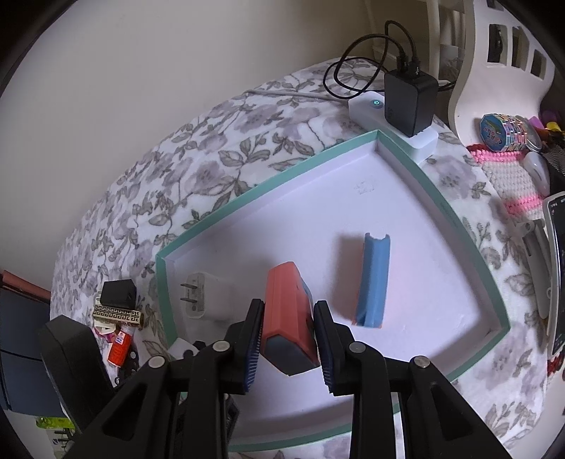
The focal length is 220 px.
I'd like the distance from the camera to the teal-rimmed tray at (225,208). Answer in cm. 21.6 centimeters.
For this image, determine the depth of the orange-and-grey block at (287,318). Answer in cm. 9.7 centimeters.
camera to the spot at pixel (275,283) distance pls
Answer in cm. 12.2 centimeters.
